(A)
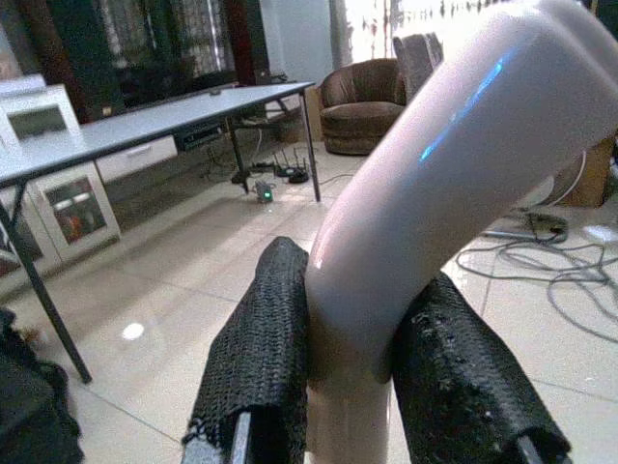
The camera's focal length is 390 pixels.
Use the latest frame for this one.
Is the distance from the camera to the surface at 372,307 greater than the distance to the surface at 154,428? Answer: No
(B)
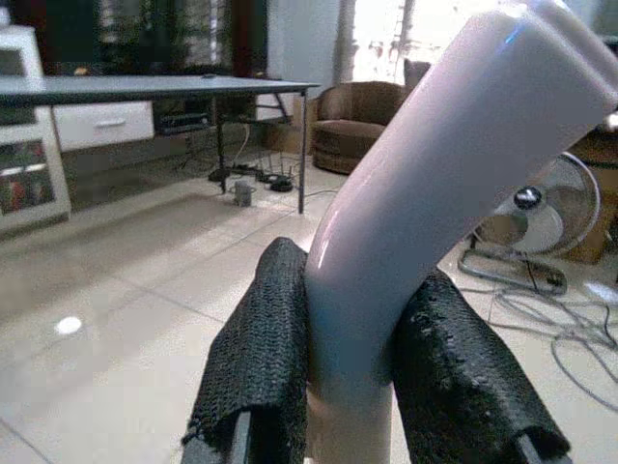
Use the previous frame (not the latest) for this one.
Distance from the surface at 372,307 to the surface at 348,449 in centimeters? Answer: Around 4.2 centimeters
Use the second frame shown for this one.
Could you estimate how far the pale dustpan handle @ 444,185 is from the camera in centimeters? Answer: Around 6.4 centimeters
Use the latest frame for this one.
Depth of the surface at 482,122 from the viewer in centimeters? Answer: Around 6.1 centimeters
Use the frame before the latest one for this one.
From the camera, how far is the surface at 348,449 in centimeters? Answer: Around 9.0 centimeters
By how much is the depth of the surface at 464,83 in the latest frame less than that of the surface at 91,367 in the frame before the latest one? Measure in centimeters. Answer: 115.0 centimeters
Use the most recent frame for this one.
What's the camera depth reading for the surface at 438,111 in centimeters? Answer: Around 6.4 centimeters
